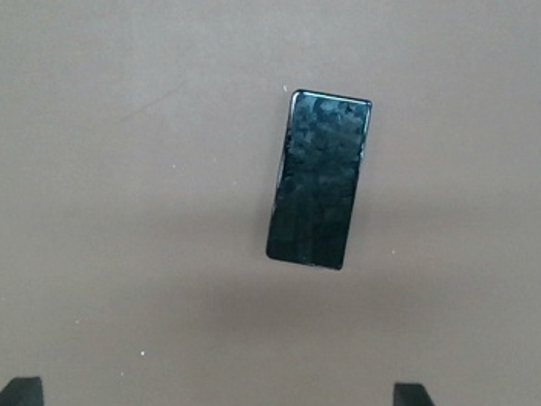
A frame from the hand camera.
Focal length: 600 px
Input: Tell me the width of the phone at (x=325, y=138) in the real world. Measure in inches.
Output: 2.7 in, roughly.
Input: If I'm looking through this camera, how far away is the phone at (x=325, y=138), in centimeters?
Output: Around 53.4 cm.
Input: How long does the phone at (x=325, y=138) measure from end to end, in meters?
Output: around 0.156 m
